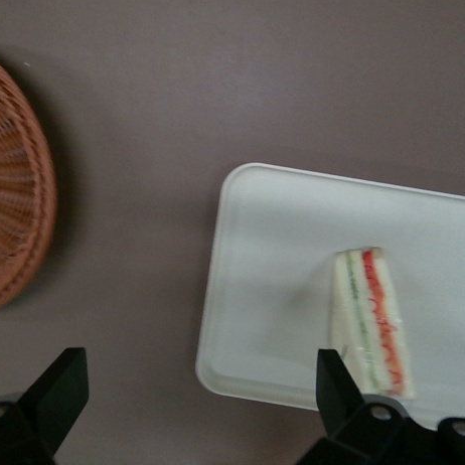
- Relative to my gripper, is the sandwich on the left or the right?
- right
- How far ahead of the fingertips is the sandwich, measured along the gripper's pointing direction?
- 17.6cm
